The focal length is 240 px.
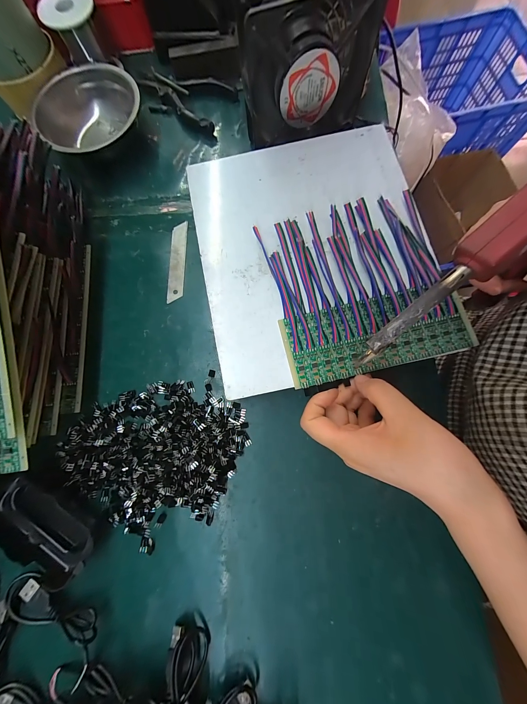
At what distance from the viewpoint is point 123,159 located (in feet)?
0.984

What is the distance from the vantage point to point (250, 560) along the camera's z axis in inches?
8.36

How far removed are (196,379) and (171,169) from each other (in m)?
0.269

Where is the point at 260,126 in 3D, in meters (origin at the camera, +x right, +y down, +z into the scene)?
(-0.004, -0.248, 0.263)

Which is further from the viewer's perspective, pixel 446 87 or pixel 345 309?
pixel 446 87

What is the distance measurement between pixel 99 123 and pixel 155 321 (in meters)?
0.288

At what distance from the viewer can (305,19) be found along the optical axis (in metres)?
0.208

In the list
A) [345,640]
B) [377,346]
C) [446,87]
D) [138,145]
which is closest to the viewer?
[377,346]

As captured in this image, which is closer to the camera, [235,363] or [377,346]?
[377,346]

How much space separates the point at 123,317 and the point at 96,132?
0.267 m

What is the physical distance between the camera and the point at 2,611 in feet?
0.675

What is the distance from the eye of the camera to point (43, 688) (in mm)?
200

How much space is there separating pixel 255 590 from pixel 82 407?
238 mm

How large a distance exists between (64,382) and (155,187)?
9.97 inches

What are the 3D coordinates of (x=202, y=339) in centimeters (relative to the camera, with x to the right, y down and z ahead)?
(-6.7, -1.3, 25.8)

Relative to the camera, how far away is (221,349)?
0.220 metres

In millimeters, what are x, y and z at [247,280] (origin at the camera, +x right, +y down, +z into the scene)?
(-16, -70, 232)

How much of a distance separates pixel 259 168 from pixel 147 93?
0.217 meters

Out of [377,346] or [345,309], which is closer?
[377,346]

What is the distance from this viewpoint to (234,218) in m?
0.247

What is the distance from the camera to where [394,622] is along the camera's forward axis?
0.662ft

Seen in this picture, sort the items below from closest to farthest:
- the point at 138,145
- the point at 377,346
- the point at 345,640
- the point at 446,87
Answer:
the point at 377,346 → the point at 345,640 → the point at 138,145 → the point at 446,87

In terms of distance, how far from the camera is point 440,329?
21.4 centimetres
